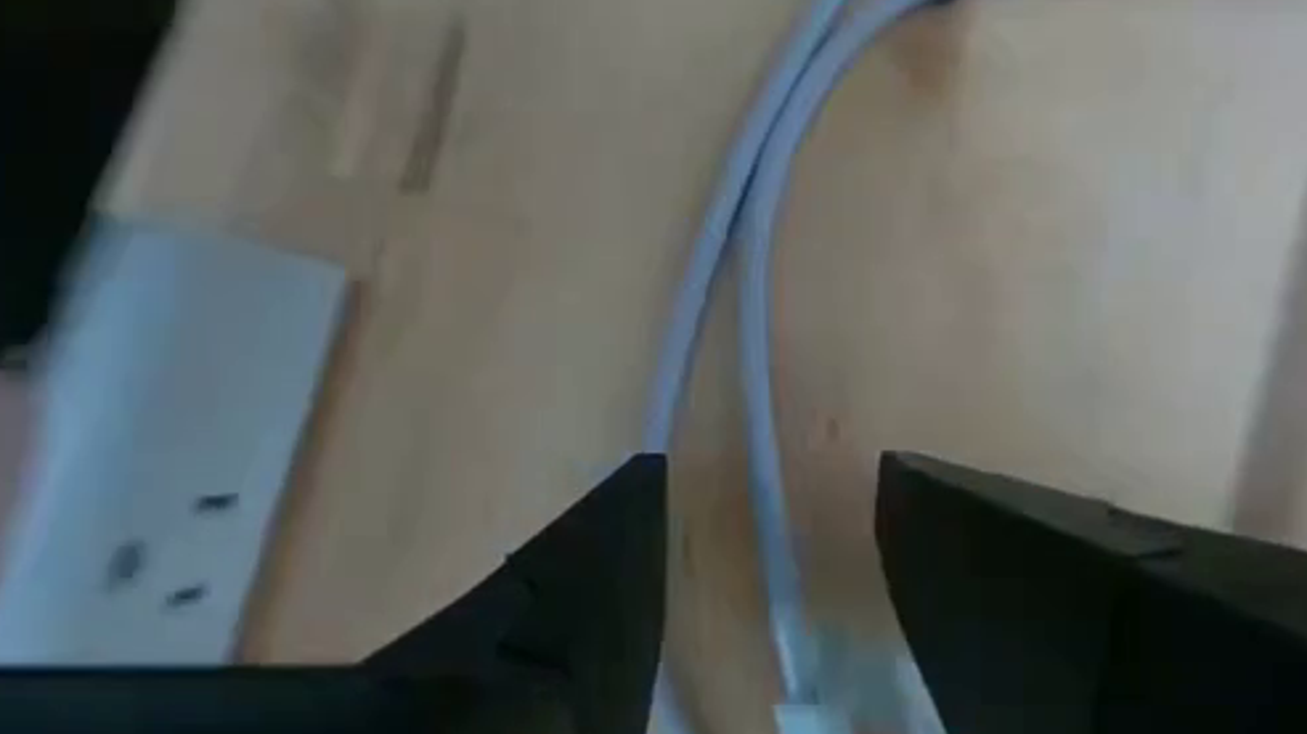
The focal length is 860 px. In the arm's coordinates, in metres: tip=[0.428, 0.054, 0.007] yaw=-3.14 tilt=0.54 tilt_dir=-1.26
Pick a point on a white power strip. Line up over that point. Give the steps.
White power strip: at (181, 488)
Spot straight below the gripper: (772, 482)
Gap right in the image ~ -0.087 m
Gap up in the image ~ -0.002 m
Image right, in the arm's axes = (cos(yaw), sin(yaw)) = (cos(-3.14), sin(-3.14)) = (-1.000, -0.002)
Image up, in the arm's axes = (-sin(yaw), cos(yaw)) = (0.002, -1.000)
Move = gap right * image right + gap up * image up = -0.087 * (-1.000, -0.002) + (-0.002) * (0.002, -1.000) = (0.087, 0.002) m
Target = tip + move = (0.428, 0.054) + (0.087, 0.002) = (0.515, 0.056) m
Distance to move = sqrt(0.087**2 + 0.002**2) = 0.087 m
Lined up already (within 0.02 m)? 0.087 >= 0.02, so no
